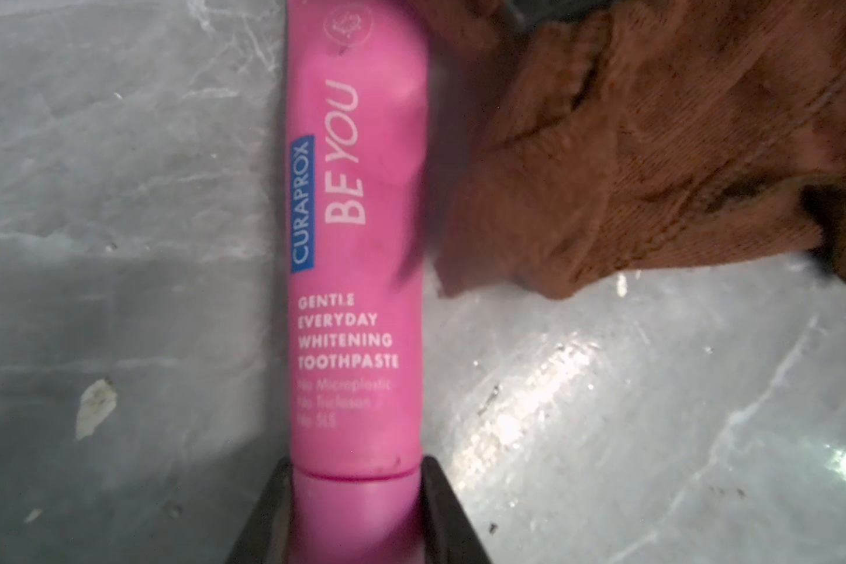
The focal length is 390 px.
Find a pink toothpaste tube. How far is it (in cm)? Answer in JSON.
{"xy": [357, 34], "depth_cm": 9.8}
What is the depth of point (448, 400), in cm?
10.5
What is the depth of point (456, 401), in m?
0.106
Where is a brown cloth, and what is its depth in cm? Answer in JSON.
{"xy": [689, 133], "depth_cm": 11.4}
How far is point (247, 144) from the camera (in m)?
0.114
